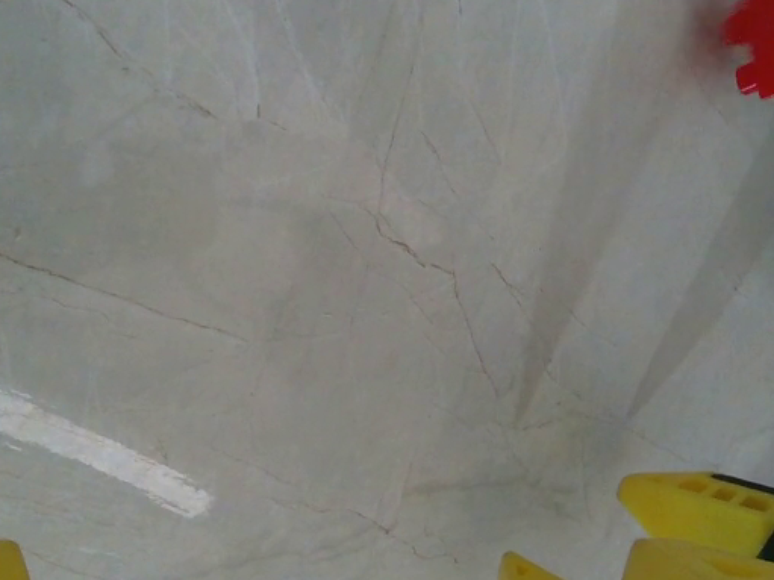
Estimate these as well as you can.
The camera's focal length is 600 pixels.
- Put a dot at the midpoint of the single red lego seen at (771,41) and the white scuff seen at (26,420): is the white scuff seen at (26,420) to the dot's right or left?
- left
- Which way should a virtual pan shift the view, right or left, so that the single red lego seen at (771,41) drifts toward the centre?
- right
